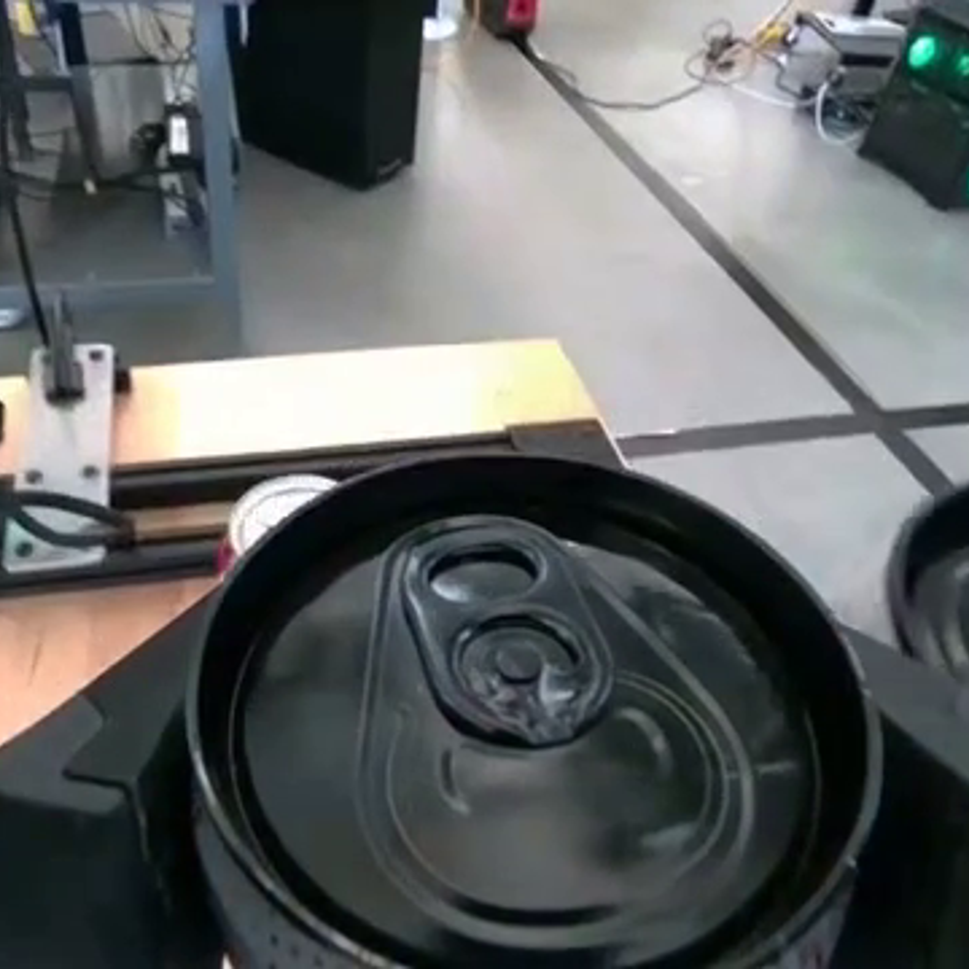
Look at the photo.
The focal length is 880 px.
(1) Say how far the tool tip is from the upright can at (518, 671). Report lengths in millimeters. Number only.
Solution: 27
